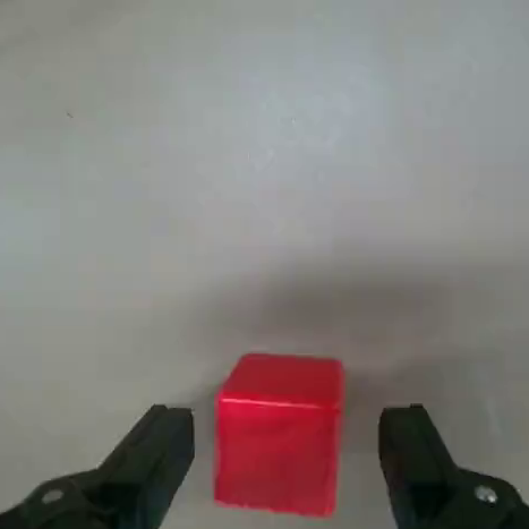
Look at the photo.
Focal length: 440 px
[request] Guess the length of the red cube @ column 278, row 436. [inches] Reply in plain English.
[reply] The span of the red cube @ column 278, row 436 along its longest direction is 2.6 in.
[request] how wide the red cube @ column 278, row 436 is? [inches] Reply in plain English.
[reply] To grasp the red cube @ column 278, row 436, the gripper must open about 1.8 in.
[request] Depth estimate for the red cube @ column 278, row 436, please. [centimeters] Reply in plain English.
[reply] The range from the camera to the red cube @ column 278, row 436 is 16.0 cm.
